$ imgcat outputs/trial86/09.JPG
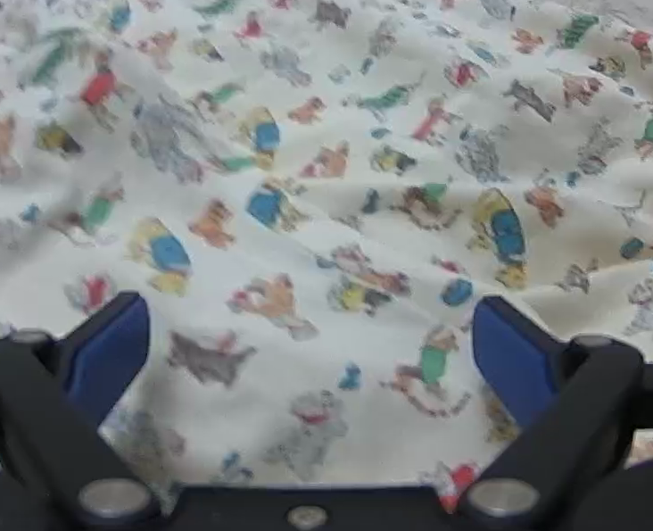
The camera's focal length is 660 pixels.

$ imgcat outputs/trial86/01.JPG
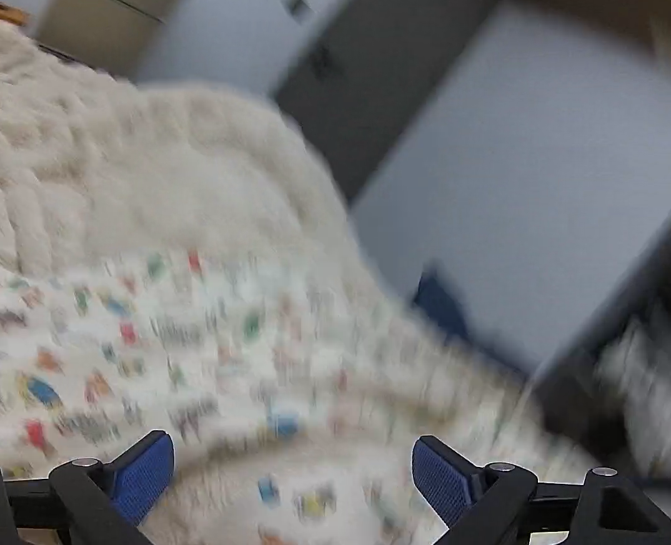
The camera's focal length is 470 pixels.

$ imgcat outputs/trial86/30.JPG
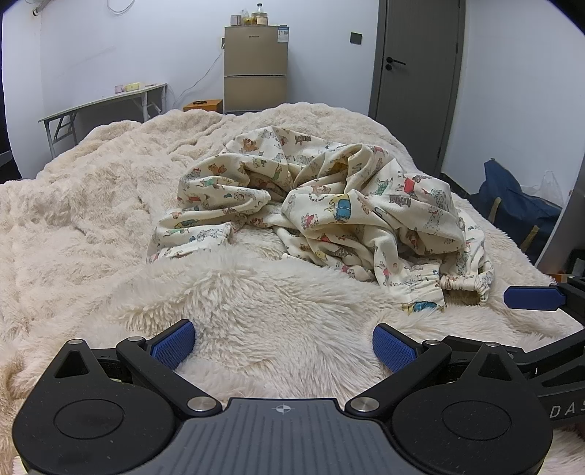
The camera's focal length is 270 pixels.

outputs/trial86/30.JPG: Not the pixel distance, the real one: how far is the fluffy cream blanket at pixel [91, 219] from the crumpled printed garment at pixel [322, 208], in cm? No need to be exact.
50

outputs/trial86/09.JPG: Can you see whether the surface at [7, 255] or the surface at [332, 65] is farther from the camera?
surface at [332, 65]

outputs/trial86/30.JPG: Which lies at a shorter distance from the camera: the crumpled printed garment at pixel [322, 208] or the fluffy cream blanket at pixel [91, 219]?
crumpled printed garment

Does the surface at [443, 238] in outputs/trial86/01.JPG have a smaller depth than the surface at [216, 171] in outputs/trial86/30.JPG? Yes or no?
No

